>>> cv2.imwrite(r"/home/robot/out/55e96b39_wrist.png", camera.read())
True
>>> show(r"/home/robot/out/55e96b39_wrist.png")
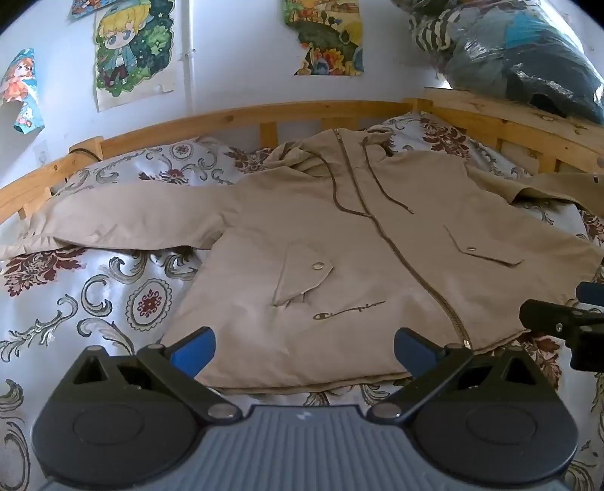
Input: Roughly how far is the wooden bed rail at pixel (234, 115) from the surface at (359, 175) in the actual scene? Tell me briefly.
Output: About 39.4 cm apart.
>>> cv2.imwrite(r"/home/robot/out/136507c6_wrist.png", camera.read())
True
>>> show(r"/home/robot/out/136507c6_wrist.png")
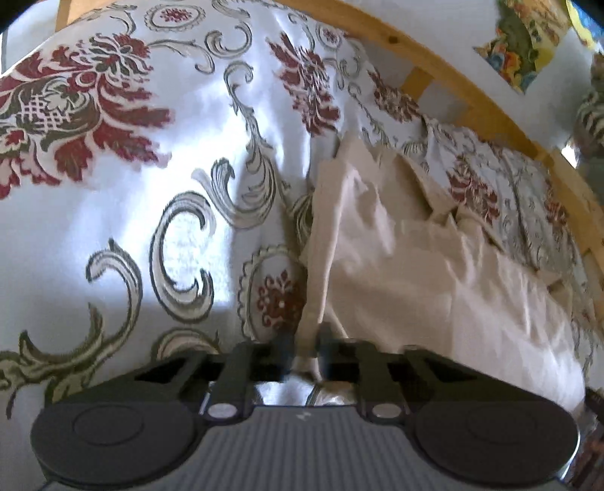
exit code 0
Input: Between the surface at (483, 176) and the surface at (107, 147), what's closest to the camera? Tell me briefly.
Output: Should be the surface at (107, 147).
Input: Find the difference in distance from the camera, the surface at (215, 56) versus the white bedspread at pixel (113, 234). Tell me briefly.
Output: 10.7 cm.
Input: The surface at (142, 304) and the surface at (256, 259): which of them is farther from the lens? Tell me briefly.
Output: The farther one is the surface at (256, 259).
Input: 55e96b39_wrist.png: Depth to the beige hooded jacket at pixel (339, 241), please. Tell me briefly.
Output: 43.3 cm.
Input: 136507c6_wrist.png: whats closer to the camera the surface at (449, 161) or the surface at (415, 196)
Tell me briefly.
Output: That would be the surface at (415, 196).
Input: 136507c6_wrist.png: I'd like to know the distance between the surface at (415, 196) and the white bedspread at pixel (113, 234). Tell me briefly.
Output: My estimate is 34.6 cm.
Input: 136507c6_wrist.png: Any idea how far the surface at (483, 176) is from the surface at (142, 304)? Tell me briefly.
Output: About 63.2 cm apart.
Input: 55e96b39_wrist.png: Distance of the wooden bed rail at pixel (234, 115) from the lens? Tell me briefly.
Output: Depth: 68.2 cm.
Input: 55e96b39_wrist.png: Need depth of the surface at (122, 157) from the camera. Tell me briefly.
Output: Around 52.0 cm.
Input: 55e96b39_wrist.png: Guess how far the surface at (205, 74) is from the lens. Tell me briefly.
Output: Roughly 64.3 cm.
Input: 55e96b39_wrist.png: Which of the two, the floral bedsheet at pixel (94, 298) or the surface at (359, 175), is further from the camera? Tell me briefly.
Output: Probably the surface at (359, 175).
